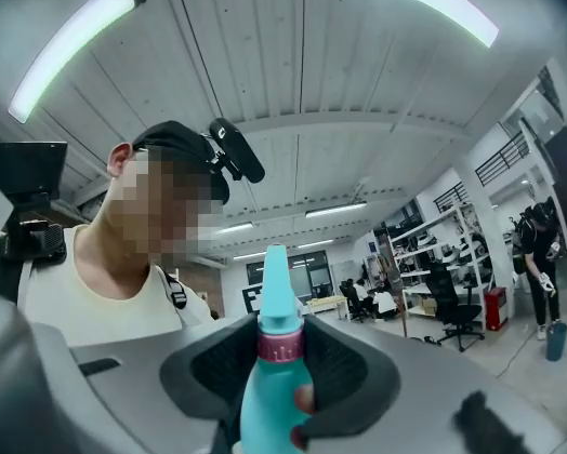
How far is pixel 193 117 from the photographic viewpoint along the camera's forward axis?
1.318 metres

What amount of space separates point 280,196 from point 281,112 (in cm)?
162.8

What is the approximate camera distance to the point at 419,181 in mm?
3082

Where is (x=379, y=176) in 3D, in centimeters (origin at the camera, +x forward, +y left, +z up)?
(288.4, -185.5, 99.4)

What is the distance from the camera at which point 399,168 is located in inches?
105.03

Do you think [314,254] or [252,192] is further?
[314,254]

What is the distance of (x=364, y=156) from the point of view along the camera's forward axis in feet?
7.482

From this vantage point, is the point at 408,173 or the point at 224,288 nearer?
the point at 408,173

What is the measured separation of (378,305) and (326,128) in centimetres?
429.6

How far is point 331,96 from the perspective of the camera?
136.1 centimetres

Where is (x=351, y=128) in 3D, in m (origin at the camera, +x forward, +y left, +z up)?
(1.552, -0.720, 1.065)

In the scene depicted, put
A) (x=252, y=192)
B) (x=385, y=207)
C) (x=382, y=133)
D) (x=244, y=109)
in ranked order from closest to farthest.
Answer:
(x=244, y=109) < (x=382, y=133) < (x=252, y=192) < (x=385, y=207)

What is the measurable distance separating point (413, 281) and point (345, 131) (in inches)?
161.06

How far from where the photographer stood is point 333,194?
3.260 m

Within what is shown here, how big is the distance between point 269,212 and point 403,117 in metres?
2.703

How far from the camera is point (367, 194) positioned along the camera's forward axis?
3.480 metres

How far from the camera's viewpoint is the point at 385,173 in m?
2.781

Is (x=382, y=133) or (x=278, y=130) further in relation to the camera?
(x=382, y=133)

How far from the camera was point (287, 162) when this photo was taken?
2202mm

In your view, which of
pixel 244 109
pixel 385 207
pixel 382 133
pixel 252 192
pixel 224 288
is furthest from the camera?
pixel 224 288

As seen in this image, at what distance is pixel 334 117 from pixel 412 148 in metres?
1.723

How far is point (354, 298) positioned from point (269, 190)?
3.788m

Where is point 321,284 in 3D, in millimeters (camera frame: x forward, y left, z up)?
(6037, -1498, -2238)
